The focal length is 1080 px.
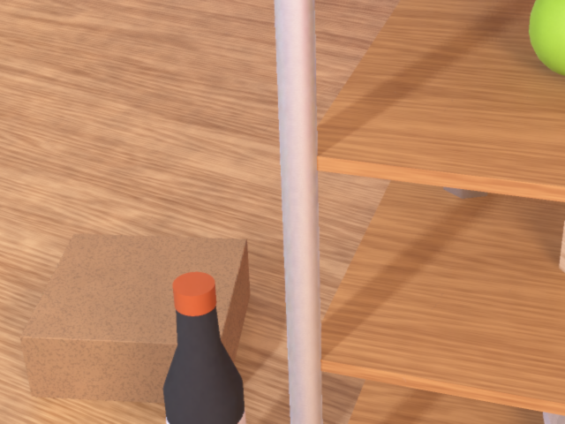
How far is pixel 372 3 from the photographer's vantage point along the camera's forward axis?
6.190ft

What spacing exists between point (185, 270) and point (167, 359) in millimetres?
116

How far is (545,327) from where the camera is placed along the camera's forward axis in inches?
25.10

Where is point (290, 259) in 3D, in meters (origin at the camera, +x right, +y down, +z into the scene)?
(0.004, 0.025, 0.577)

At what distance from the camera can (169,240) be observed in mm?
1109

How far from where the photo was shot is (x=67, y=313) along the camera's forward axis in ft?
3.302

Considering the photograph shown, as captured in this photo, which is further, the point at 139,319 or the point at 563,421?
the point at 139,319

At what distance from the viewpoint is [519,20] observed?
701mm

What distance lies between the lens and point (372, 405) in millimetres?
780

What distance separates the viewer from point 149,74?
5.421 feet

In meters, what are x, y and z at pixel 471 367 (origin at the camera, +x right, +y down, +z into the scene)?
(0.107, 0.087, 0.609)

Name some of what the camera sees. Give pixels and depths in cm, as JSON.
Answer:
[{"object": "box", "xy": [125, 314], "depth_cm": 100.2}, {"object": "bottle", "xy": [200, 360], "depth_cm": 77.4}]

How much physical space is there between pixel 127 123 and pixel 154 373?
602 mm

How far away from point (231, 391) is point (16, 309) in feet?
1.390

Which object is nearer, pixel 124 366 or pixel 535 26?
pixel 535 26

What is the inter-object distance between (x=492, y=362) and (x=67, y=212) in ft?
2.607

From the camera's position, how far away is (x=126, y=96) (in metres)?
1.586

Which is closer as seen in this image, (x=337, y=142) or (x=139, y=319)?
(x=337, y=142)
